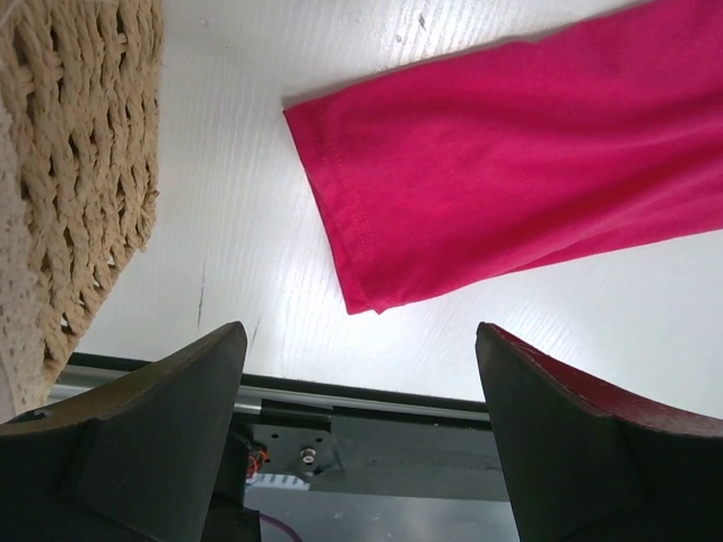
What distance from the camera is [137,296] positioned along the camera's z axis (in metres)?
0.293

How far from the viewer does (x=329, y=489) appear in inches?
17.85

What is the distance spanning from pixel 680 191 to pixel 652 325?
0.464 feet

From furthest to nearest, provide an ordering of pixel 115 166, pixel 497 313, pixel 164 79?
pixel 497 313, pixel 164 79, pixel 115 166

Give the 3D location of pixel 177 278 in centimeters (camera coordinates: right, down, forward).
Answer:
(-12.1, 0.0, 28.7)

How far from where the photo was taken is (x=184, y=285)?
11.45 inches

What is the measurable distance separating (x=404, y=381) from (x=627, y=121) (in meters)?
0.243

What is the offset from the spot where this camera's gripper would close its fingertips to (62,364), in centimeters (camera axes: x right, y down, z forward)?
(-11.2, 1.5, 1.6)

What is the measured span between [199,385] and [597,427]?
8.6cm

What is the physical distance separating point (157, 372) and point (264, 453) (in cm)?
34.9

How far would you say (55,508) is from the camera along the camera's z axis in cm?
6.1

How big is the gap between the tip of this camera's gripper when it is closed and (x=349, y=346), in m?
0.193

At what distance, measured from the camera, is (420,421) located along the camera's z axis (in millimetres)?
409

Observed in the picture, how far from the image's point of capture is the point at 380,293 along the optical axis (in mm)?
297

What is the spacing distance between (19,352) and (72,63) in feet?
0.276

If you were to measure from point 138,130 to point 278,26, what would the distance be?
0.265ft

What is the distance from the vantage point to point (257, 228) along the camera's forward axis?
271 mm

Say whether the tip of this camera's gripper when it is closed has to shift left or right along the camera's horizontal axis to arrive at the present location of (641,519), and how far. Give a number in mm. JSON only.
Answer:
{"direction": "right", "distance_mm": 42}

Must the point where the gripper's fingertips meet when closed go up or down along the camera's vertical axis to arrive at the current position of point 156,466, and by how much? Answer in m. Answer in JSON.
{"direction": "down", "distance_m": 0.020}

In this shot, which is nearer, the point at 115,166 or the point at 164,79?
the point at 115,166

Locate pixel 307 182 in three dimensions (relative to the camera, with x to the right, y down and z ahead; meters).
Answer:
(-0.033, -0.055, 0.255)

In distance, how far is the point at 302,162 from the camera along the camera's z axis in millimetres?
242

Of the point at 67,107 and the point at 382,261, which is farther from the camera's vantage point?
the point at 382,261

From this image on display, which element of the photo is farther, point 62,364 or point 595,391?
point 62,364

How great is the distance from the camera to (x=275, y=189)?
0.841 ft

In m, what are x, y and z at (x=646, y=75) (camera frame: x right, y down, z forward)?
(0.147, -0.106, 0.228)

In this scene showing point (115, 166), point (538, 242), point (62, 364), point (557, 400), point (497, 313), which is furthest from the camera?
point (497, 313)
